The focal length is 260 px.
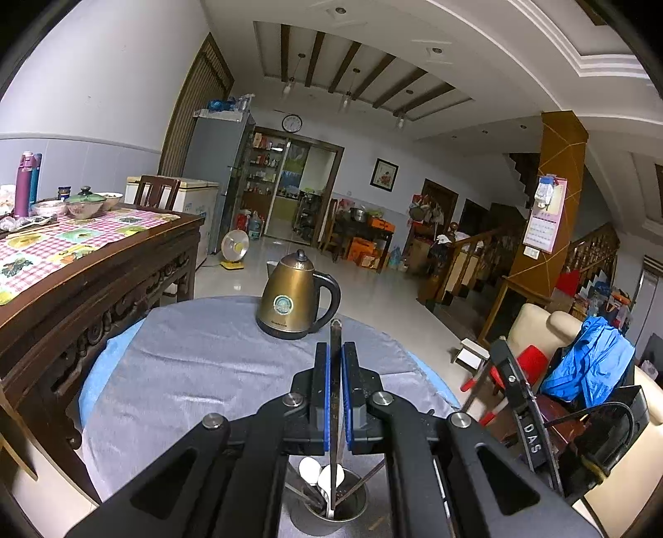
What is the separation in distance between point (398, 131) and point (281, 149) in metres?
2.300

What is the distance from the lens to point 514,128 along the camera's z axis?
235.5cm

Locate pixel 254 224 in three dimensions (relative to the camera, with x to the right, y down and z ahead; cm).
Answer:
(-131.7, -103.0, 415.2)

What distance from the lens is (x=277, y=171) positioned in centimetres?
434.0

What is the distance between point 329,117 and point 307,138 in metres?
0.581

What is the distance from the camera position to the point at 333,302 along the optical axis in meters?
0.699

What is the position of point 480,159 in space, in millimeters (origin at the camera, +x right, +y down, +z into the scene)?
(3252, -2692, 4327)

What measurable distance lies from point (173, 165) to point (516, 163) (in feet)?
18.417

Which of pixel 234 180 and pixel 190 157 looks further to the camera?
pixel 234 180

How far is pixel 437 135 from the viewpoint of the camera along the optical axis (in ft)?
12.276

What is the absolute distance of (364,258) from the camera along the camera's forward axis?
4.396 metres

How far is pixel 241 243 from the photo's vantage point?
8.459 ft

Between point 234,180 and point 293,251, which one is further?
point 293,251

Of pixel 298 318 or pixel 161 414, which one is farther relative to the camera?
pixel 298 318

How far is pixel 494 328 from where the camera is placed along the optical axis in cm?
207.6

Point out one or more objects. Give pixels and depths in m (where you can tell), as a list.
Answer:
- bronze kettle [291, 298]: 0.650 m
- steel cup [317, 526]
- thin dark metal utensil handle [335, 331]
- grey cloth [186, 372]: 0.437 m

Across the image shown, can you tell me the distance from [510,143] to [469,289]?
2.599 meters

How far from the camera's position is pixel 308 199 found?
4781mm
